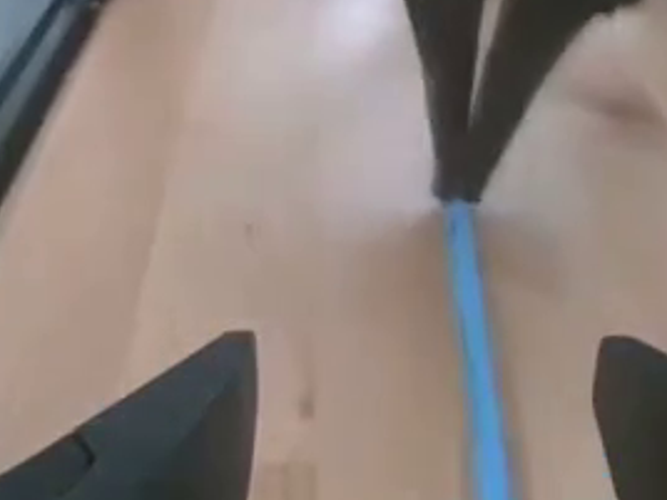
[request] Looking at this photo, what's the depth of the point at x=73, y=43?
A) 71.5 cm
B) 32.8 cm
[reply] B
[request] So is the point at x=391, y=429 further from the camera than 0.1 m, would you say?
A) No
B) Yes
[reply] B
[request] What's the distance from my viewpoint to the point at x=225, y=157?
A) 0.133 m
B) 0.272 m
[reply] B
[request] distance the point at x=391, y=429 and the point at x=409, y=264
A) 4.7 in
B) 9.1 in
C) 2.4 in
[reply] C
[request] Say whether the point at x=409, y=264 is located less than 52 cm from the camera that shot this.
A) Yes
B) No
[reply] A
